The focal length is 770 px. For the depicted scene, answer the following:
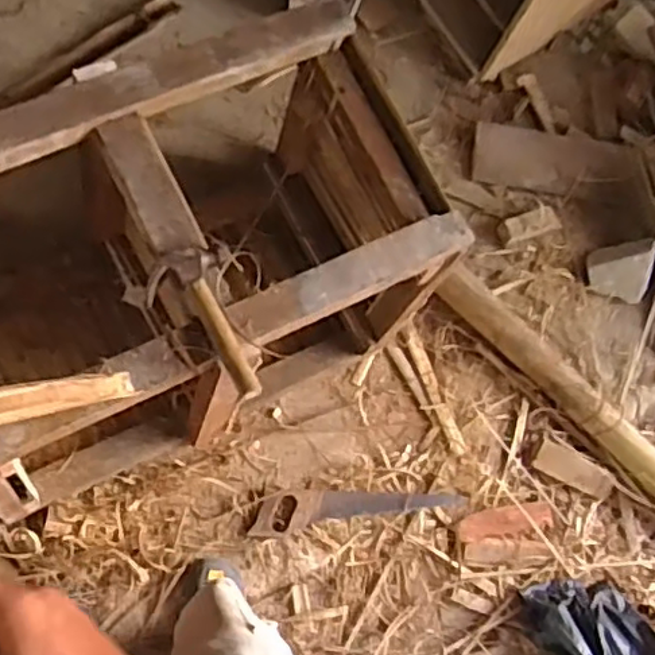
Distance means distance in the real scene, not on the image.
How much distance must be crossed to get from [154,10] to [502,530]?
4.048 ft

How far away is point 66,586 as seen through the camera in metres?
1.21

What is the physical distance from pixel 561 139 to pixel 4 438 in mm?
1377

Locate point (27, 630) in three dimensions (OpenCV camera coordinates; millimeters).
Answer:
(-156, 157, 367)

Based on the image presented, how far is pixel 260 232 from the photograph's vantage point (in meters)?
1.51

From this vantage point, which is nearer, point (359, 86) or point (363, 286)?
point (363, 286)

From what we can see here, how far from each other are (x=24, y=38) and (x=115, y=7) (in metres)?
0.19

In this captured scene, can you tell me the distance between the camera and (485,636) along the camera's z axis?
4.710 ft

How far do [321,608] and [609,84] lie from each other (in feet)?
4.12

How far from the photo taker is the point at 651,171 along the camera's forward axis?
1722 millimetres

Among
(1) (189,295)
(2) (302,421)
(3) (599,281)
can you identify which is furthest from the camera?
(3) (599,281)

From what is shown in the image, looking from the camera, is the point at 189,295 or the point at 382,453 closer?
the point at 189,295

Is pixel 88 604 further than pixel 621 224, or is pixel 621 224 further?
pixel 621 224

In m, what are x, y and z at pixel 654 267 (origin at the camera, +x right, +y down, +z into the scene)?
(0.680, -0.103, 1.714)

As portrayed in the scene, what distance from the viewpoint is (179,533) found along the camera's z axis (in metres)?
1.34

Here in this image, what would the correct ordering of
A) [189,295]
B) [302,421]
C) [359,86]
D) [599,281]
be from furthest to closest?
[599,281] > [302,421] > [359,86] > [189,295]

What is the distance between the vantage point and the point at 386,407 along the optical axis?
152.9 centimetres

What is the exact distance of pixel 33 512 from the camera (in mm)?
1242

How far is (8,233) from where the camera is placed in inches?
55.44

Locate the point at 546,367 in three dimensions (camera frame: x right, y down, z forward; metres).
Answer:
(0.427, 0.094, 1.554)

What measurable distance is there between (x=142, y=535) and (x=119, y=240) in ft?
1.76

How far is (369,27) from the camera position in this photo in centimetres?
179.7

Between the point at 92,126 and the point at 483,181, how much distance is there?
0.88 metres
